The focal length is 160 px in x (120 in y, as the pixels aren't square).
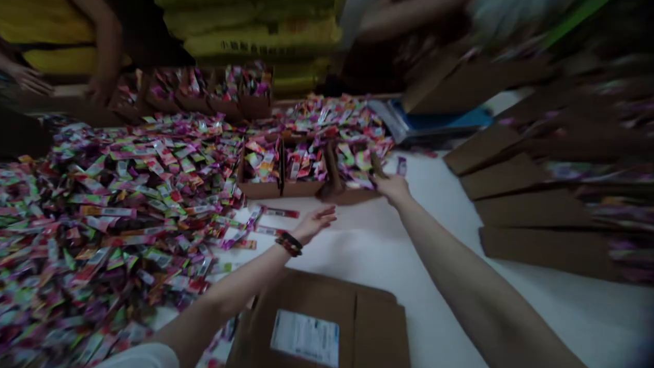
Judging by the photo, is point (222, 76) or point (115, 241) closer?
point (115, 241)

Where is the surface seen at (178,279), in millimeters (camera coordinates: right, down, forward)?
(-394, 352, 338)

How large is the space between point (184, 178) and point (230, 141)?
260 millimetres

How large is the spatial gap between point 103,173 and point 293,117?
2.398 feet

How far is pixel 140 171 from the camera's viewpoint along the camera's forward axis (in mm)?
304

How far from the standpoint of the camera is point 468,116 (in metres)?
0.777

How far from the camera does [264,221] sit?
0.489 meters

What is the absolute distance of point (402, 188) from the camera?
1.297ft

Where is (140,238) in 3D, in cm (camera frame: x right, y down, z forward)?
(-47.6, 19.4, 29.0)

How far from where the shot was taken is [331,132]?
2.045ft

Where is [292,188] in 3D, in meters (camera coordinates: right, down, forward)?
(-0.102, 0.018, 0.485)

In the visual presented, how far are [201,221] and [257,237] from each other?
0.191 m

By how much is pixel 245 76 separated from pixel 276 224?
0.686m

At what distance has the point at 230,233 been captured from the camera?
0.447 m

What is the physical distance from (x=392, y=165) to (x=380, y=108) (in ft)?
1.013

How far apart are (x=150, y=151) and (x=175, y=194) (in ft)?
0.579

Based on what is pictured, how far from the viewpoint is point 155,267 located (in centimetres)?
31.6

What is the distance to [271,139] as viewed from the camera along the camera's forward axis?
1.464 feet

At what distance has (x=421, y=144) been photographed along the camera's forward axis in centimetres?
77.6
